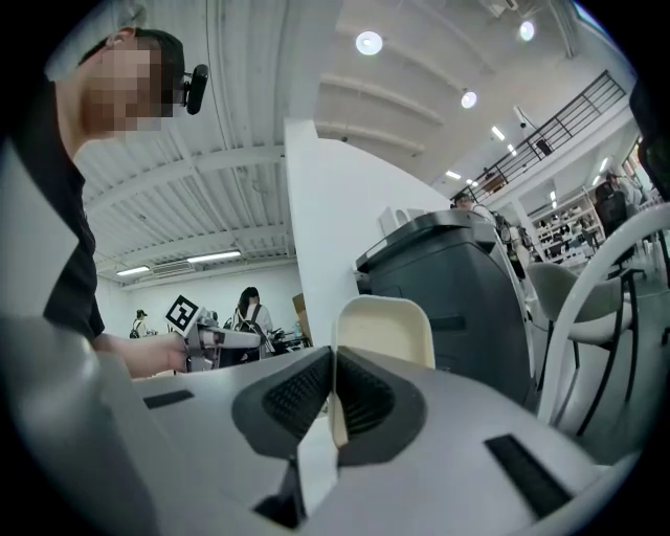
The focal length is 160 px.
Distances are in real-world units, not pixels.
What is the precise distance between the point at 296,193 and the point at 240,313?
1.32 m

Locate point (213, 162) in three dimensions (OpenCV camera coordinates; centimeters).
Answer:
(-133.6, -114.1, 125.0)

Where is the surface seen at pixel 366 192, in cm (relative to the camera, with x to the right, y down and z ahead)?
(44.0, -111.7, 215.4)

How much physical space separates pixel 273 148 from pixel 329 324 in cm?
191.5

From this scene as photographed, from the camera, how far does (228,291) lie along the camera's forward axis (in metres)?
3.47

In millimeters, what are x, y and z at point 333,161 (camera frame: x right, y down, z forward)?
(-54, -1670, 2193)

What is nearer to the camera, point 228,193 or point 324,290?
point 324,290

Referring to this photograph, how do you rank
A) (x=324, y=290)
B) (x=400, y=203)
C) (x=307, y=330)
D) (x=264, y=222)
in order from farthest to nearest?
(x=264, y=222), (x=400, y=203), (x=307, y=330), (x=324, y=290)

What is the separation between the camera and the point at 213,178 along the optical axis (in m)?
1.56

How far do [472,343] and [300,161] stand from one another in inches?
47.98

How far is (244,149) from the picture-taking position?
1369 mm

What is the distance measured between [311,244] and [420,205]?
8.059 ft

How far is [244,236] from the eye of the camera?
2811 millimetres

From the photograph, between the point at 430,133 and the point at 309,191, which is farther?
the point at 430,133

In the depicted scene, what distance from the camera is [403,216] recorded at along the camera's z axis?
2015 mm

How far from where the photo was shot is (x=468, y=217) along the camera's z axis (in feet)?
1.28

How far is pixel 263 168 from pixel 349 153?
1.54m

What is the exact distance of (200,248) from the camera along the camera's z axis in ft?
8.89

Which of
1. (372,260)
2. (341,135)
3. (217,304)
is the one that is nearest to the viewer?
(372,260)

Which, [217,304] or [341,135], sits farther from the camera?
[341,135]

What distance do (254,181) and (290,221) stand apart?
95.2 centimetres

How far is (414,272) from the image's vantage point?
49.8cm

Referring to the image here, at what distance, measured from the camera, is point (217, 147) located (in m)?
1.23
